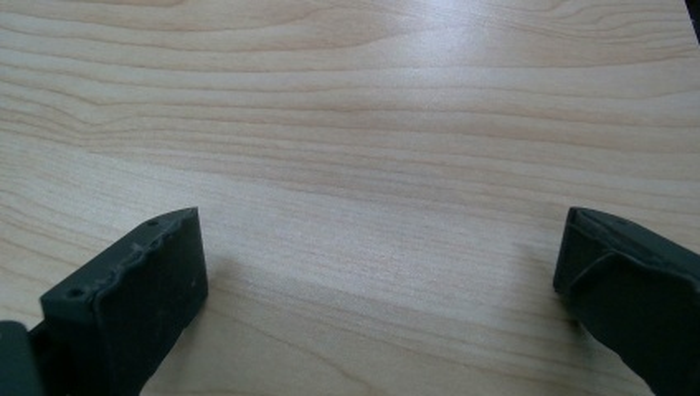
### Does the camera see the spot at pixel (354, 367) from a shorter distance than the spot at pixel (591, 202)? Return a boolean.
true

### does the spot at pixel (200, 172) exceed 0.2 meters in distance from the camera
Return a boolean.
false

### Can you tell if the spot at pixel (75, 146) is more than 0.074 meters away from the camera? Return a boolean.
true

### I want to know how far the spot at pixel (586, 106) is from the spot at pixel (453, 106). Use m.
0.045 meters

